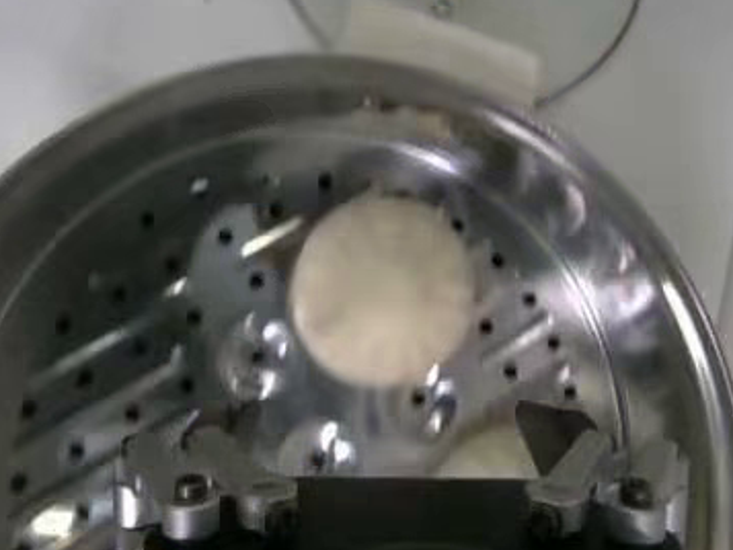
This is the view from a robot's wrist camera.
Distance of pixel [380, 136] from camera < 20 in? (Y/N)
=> Y.
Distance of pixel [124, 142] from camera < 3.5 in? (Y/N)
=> N.
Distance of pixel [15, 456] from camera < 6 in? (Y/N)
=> N.
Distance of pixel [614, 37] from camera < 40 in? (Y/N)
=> Y.
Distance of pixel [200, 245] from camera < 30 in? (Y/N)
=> Y.
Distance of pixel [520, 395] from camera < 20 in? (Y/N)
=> Y.
